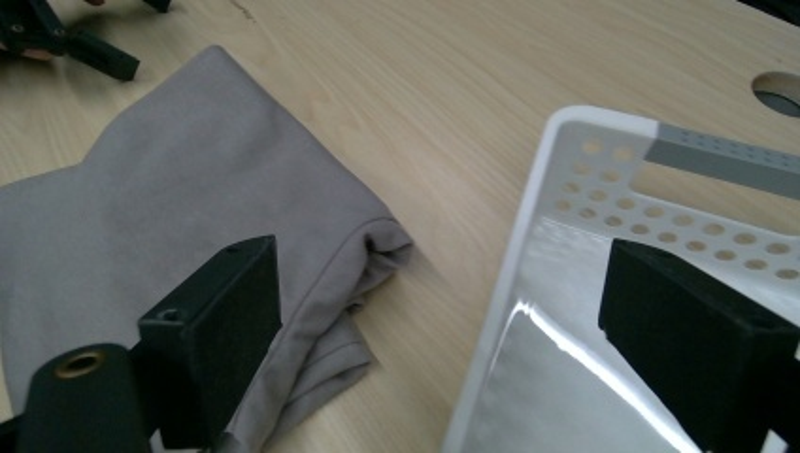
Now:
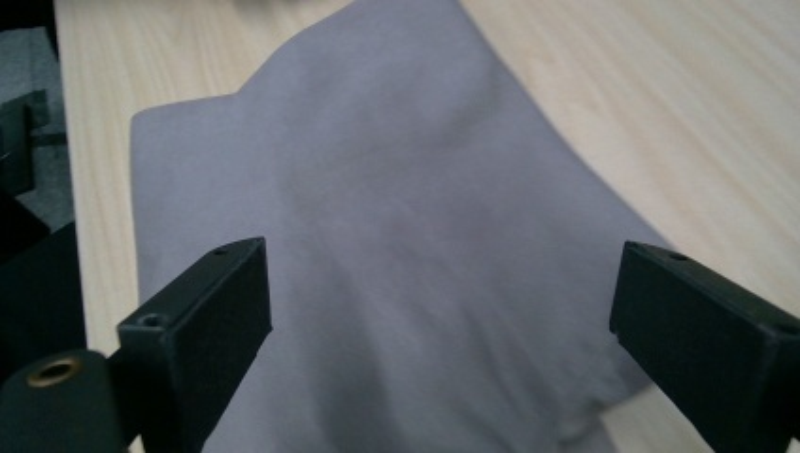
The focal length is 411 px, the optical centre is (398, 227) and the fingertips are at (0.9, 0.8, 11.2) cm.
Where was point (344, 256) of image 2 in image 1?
[155, 255]
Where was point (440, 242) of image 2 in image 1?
[231, 234]
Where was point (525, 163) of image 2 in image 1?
[298, 171]
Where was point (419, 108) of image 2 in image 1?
[217, 148]
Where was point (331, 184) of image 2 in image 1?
[146, 210]
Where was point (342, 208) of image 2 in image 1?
[155, 224]
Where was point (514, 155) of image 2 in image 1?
[290, 168]
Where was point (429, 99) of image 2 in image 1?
[224, 140]
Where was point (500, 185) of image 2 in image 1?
[279, 189]
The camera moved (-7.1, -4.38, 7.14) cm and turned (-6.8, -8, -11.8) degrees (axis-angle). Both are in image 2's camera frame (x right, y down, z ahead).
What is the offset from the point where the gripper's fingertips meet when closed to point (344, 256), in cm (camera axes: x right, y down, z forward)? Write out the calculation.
Match in image 1: (155, 255)
Lens distortion: small
Without the rotation = (155, 255) rotated by (6.8, 8, 11.8) degrees = (230, 165)
Shift in x = 230 - 344 = -114 px
Pixels from centre = 230 - 398 = -168 px
Depth = (focal length · move right - pixels from centre · move ahead) / shift = (411 · (-7.1) - (-168) · 7.14) / (-114) = (-2918.1 - (-1199.52)) / (-114) = -1718.58 / (-114) = 15.1 cm
Right of the camera = (x - centre x) · depth / focal length = (344 - 398) · 15.1 / 411 = -2.0 cm
Down from the camera = (y - centre y) · depth / focal length = (256 - 227) · 15.1 / 411 = 1.1 cm
Offset = (right, down, depth) - fingertips = (-2.0, 1.1, 15.1) - (0.9, 0.8, 11.2) = (-2.9, 0.3, 3.9) cm
Between the fingers? no
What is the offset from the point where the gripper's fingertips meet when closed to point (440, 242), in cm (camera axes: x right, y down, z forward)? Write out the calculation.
Match in image 1: (231, 234)
Lens distortion: small
Without the rotation = (231, 234) rotated by (6.8, 8, 11.8) degrees = (300, 159)
Shift in x = 300 - 440 = -140 px
Pixels from centre = 300 - 398 = -98 px
Depth = (focal length · move right - pixels from centre · move ahead) / shift = (411 · (-7.1) - (-98) · 7.14) / (-140) = (-2918.1 - (-699.72)) / (-140) = -2218.38 / (-140) = 15.8 cm
Right of the camera = (x - centre x) · depth / focal length = (440 - 398) · 15.8 / 411 = 1.6 cm
Down from the camera = (y - centre y) · depth / focal length = (242 - 227) · 15.8 / 411 = 0.6 cm
Offset = (right, down, depth) - fingertips = (1.6, 0.6, 15.8) - (0.9, 0.8, 11.2) = (0.7, -0.2, 4.6) cm
Between the fingers? no
